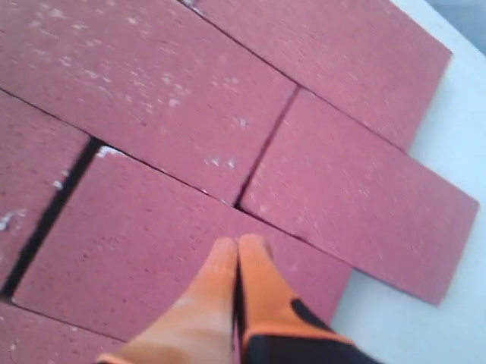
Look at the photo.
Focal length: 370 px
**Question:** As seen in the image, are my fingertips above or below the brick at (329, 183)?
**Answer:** In the image, the fingertips are below the brick at (329, 183).

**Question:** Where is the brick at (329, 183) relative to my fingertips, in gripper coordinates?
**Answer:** It's 7.5 centimeters to the right, 5.0 centimeters down and 18.4 centimeters forward in the gripper's frame.

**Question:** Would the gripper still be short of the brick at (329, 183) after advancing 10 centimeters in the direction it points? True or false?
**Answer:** true

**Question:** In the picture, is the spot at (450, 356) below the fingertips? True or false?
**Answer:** True.

